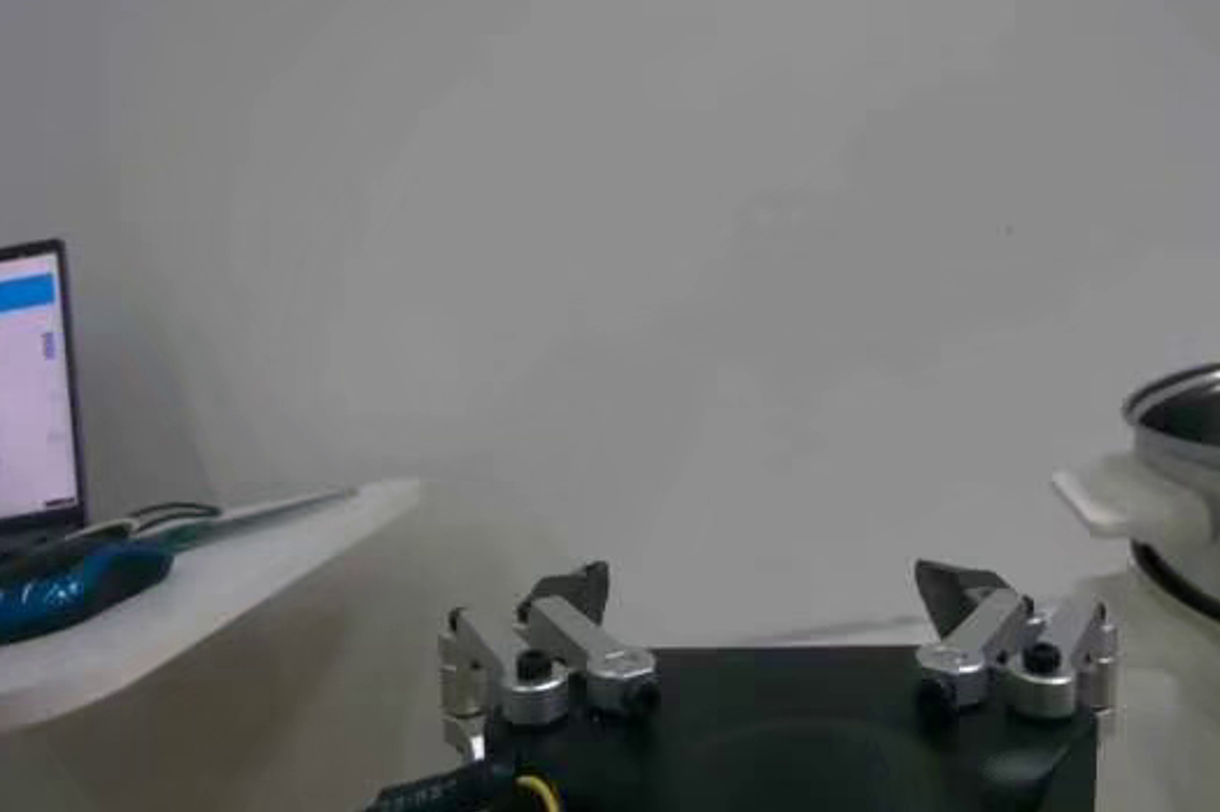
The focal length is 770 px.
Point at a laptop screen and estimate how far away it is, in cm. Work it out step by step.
Location: (19, 389)
Opposite edges: (29, 243), (29, 531)
Span in pixels = 531 - 243 = 288 px
True span ≈ 24.6 cm
Depth = focal length · true span / span in pixels = 770 · 24.6 / 288 = 65.8 cm
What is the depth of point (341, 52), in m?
0.670
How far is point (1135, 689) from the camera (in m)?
0.519
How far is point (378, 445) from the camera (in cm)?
71.2
